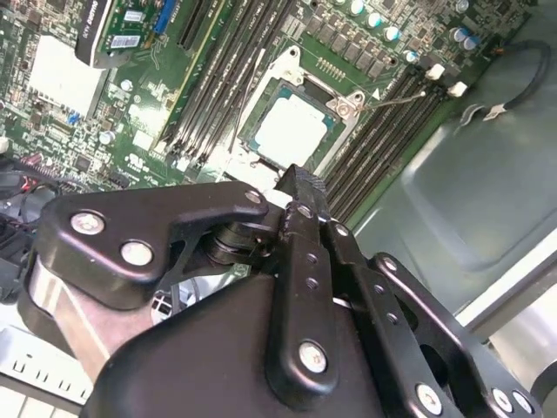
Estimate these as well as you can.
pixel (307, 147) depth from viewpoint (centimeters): 26.4
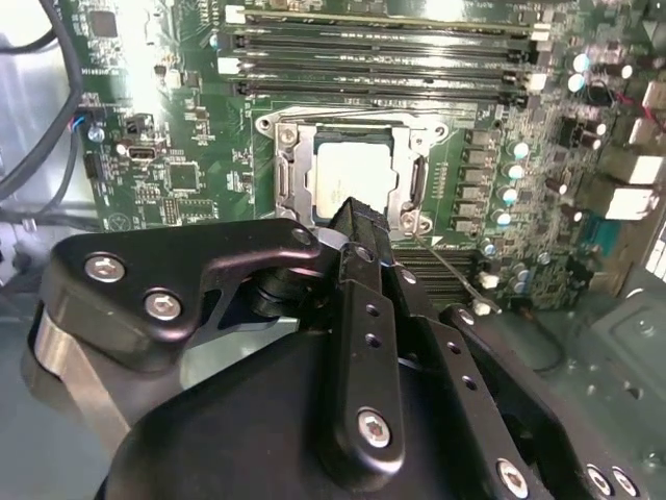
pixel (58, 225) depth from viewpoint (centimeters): 25.7
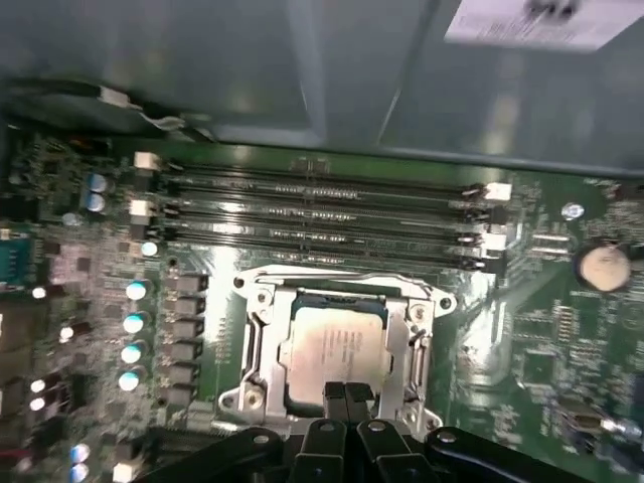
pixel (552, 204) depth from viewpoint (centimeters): 18.1
